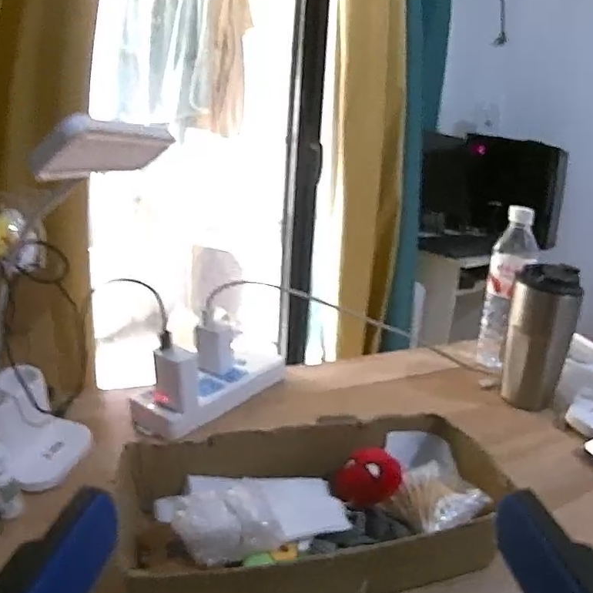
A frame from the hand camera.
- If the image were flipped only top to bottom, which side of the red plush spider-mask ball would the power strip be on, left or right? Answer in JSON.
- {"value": "left"}
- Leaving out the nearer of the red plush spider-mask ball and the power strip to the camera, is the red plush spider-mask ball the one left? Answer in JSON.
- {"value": "no"}
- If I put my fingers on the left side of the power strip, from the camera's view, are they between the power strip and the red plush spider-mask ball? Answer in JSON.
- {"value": "no"}
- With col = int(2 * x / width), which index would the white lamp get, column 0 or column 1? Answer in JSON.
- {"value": "column 0"}
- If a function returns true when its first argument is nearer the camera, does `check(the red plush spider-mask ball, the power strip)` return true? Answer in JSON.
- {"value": "yes"}
